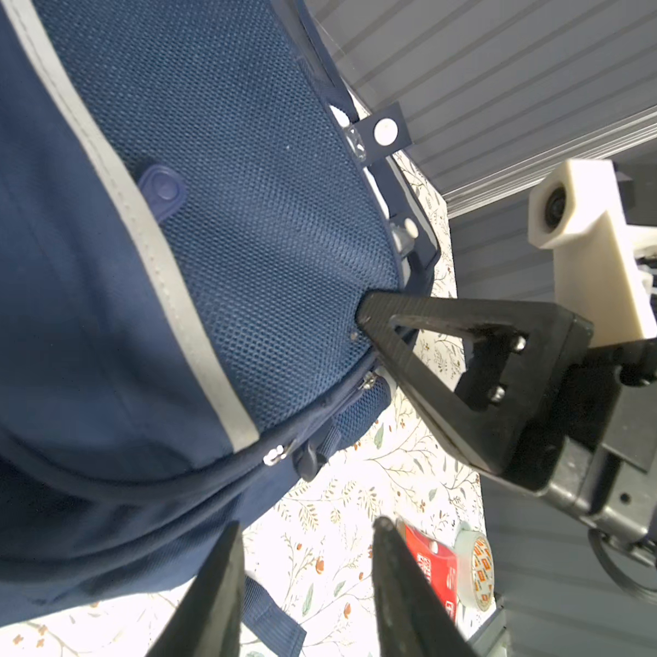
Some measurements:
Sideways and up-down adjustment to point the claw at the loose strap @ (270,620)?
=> 2.5 cm to the left, 21.6 cm down.
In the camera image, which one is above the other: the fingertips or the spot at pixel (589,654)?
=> The fingertips.
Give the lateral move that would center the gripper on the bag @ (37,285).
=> 6.3 cm to the left.
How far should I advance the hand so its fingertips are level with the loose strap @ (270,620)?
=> About 9.2 cm.
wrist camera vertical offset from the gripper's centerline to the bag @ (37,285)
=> 5.7 cm up.
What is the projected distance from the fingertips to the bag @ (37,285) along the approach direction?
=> About 2.2 cm.
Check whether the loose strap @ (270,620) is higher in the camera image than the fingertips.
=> No.
